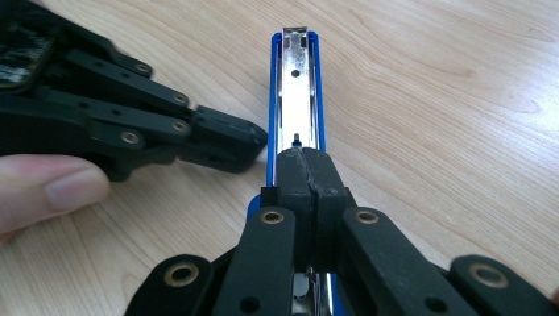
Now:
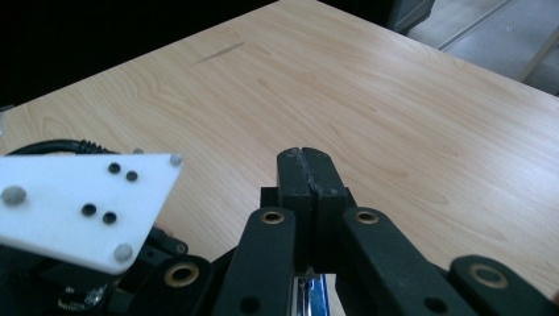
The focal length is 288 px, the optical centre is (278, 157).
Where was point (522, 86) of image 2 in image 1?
out of view
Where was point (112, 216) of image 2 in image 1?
moved
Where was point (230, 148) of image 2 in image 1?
[205, 51]
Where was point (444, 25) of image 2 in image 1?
out of view
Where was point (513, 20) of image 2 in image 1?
out of view
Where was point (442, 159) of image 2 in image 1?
[527, 49]
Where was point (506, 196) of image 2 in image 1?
out of view
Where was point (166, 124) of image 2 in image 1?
[118, 26]
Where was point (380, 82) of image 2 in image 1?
out of view
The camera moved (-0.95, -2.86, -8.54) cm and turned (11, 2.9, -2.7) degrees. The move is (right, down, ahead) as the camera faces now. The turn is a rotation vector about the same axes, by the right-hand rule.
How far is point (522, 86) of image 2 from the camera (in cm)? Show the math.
Match in image 1: out of view, so can't triangulate
Estimated depth ≈ 37.3 cm
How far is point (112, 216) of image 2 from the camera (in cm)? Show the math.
Match in image 1: it moved, so can't triangulate
Estimated depth ≈ 10.2 cm
